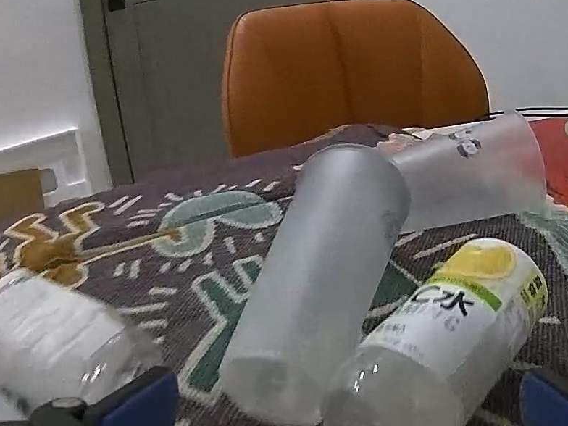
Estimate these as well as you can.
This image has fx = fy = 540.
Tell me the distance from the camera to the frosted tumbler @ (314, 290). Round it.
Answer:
11 inches
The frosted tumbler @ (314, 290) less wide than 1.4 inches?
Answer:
no
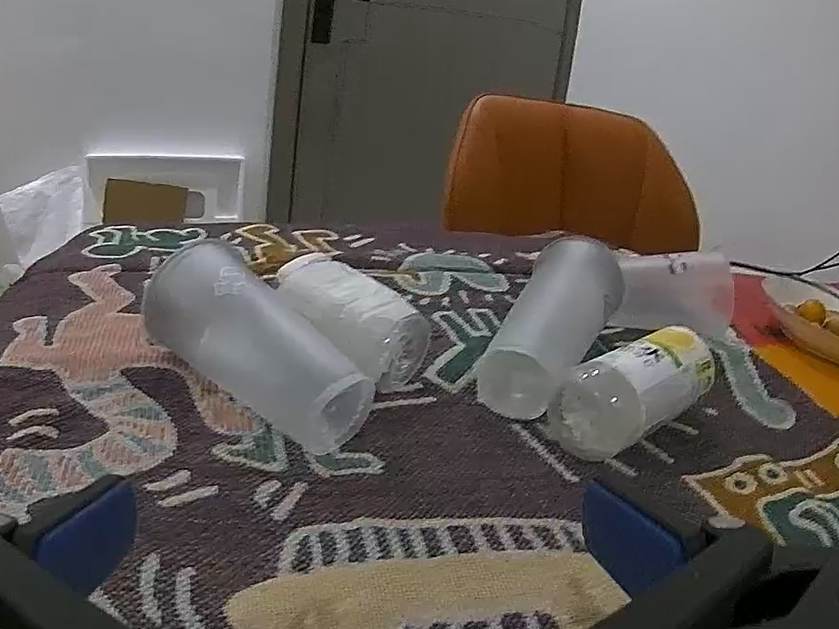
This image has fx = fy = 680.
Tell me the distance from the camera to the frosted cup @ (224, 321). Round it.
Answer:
16 inches
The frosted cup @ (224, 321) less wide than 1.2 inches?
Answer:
no
